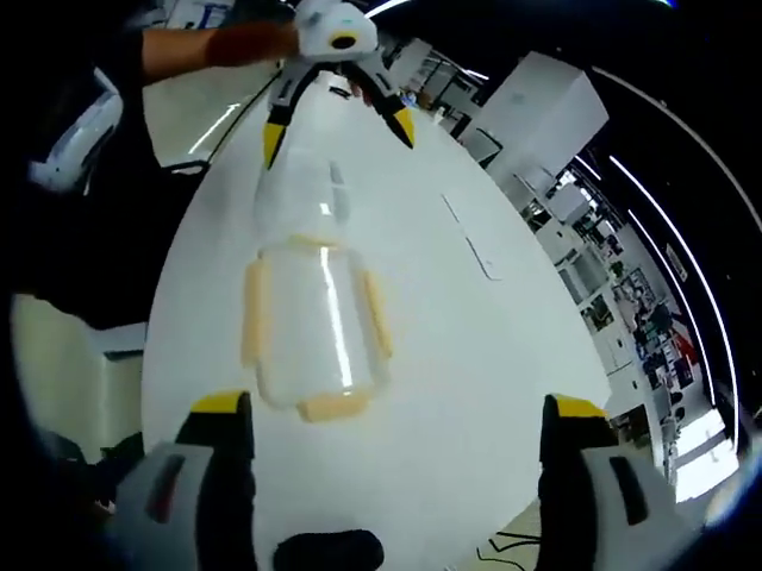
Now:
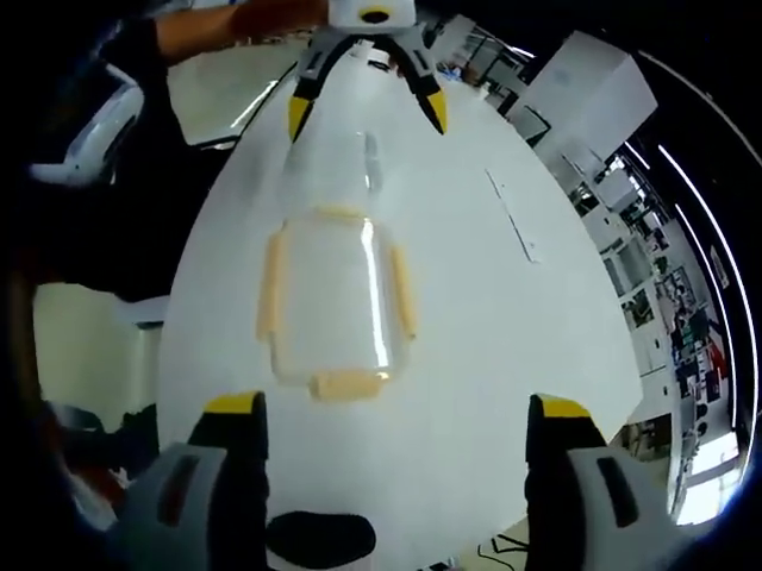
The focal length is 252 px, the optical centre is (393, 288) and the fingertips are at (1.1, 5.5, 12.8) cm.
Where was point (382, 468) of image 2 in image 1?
[377, 482]
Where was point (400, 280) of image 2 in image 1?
[374, 302]
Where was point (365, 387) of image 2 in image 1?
[350, 406]
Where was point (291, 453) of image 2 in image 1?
[285, 477]
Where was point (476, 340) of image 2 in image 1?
[448, 355]
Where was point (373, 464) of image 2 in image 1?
[368, 480]
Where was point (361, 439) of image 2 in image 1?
[353, 456]
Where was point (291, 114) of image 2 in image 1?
[265, 141]
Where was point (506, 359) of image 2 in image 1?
[478, 372]
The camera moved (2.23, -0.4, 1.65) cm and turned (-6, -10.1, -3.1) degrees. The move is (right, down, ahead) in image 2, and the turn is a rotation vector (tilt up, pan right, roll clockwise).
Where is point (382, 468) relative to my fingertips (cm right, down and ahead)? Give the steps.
Same point in image 1: (377, 482)
Lens distortion: too large to triangulate
Depth by eye ≈ 19.9 cm
Right of the camera ≈ -1.1 cm
Down from the camera ≈ 17.4 cm
Offset = (right, down, depth) − fingertips = (-1.1, 17.4, 19.9) − (1.1, 5.5, 12.8) = (-2.2, 11.9, 7.1) cm
Between the fingers? no
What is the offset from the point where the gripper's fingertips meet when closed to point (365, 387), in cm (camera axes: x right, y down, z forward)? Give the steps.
Same point in image 1: (350, 406)
Lens distortion: small
Without the rotation = (350, 406) rotated by (6, 10.1, 3.1) degrees = (390, 372)
Disparity in x = 390 − 365 = 25 px
Pixels from centre = 390 − 393 = -3 px
Depth = (focal length × move right − pixels from centre × move ahead) / disparity = (252 × 2.23 − (-3) × 1.65) / 25 = (561.96 − (-4.95)) / 25 = 566.91 / 25 = 22.7 cm
Right of the camera ≈ -2.8 cm
Down from the camera ≈ 9.5 cm
Offset = (right, down, depth) − fingertips = (-2.8, 9.5, 22.7) − (1.1, 5.5, 12.8) = (-3.9, 4.0, 9.9) cm
Between the fingers? no
